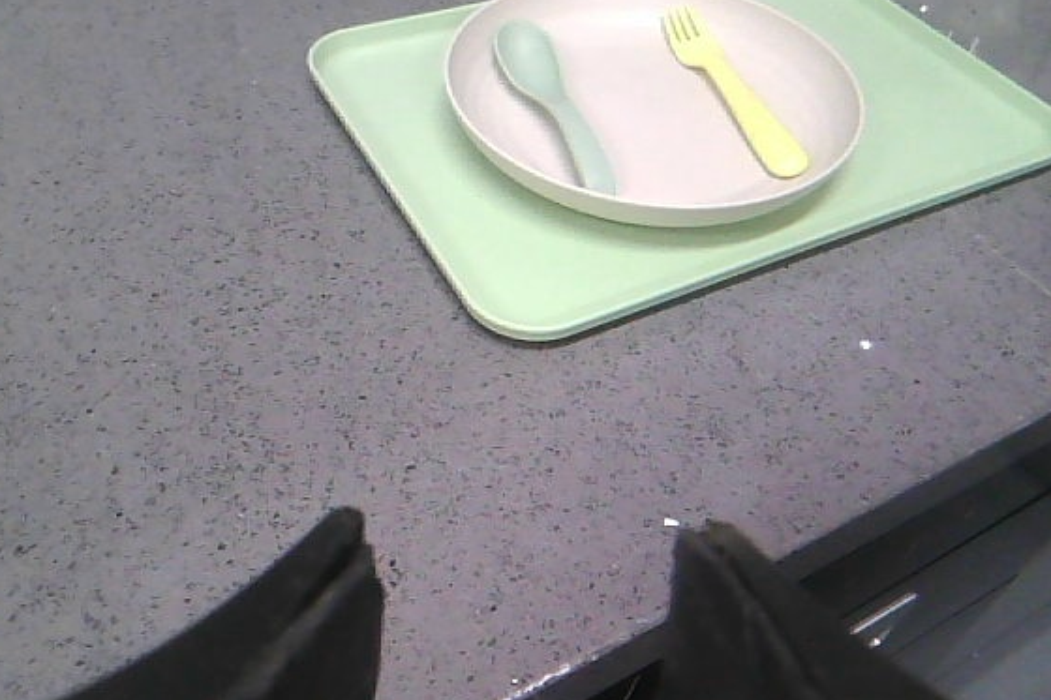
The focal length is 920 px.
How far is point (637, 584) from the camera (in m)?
0.328
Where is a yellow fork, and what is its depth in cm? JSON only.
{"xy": [697, 47], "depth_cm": 55.5}
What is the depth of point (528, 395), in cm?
38.1
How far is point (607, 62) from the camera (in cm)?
54.3
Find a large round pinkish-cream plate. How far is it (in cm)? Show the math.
Position in the image: (687, 173)
Endpoints: (444, 71), (860, 130)
Size in the image = √((860 − 444)² + (130 − 71)²) = 420 px
Real size ≈ 21.6 cm
Distance from the camera = focal length × real size / size in the image = 920 × 21.6 / 420 = 47.3 cm
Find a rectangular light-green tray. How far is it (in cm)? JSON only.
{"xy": [537, 269], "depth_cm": 42.7}
